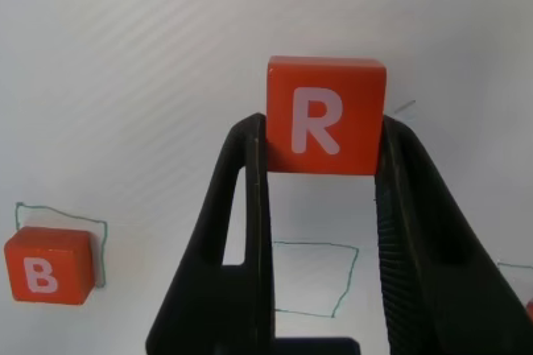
Side to side, the width of the block located at (325, 96) is about 3 cm.
From the viewpoint of this photo, the block located at (325, 96) is 11 cm away.
